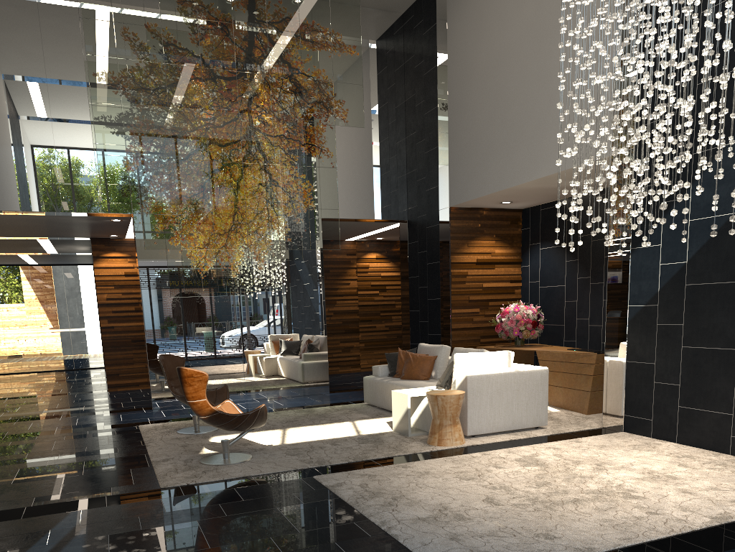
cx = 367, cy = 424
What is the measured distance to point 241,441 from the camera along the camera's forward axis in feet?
21.9

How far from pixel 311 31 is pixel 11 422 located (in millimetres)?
6730

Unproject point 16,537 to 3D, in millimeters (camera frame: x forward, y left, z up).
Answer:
(3996, 2268, -729)

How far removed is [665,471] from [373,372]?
4.57 metres

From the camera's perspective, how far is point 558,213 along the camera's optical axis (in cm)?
492

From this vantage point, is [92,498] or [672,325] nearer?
[92,498]

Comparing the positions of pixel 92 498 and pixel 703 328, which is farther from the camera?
pixel 703 328

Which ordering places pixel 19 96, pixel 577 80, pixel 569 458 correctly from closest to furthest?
pixel 577 80
pixel 569 458
pixel 19 96

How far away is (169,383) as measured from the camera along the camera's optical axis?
7227mm

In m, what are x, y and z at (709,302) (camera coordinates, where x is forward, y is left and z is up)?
(5.42, -2.99, 1.07)

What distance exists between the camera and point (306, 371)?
1011 centimetres

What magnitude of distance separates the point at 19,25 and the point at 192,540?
784 centimetres

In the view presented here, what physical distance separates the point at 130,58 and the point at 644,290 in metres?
6.67

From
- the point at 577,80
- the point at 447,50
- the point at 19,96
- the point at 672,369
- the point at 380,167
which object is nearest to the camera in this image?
the point at 577,80

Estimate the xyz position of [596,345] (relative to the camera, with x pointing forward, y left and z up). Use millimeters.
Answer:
(8474, -3140, 1087)

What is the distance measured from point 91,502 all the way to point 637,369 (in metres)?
5.18

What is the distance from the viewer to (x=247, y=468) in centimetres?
553

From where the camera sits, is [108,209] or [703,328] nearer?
[703,328]

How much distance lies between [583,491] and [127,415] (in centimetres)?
658

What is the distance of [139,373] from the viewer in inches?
467

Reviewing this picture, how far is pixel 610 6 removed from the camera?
607 cm

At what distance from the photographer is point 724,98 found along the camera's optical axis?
4586mm

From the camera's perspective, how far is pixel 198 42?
25.9 ft
